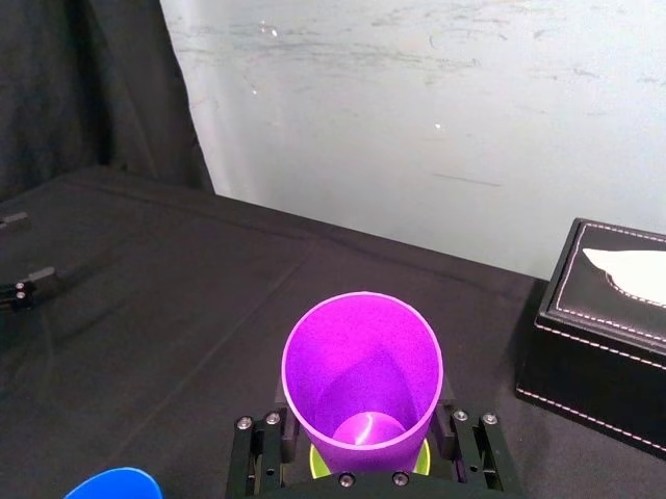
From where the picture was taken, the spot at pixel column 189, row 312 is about 0.444 metres away.
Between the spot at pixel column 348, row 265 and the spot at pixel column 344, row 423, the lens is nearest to the spot at pixel column 344, row 423.
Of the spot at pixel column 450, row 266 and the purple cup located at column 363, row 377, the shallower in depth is the purple cup located at column 363, row 377.
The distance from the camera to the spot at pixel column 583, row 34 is 0.497 metres.
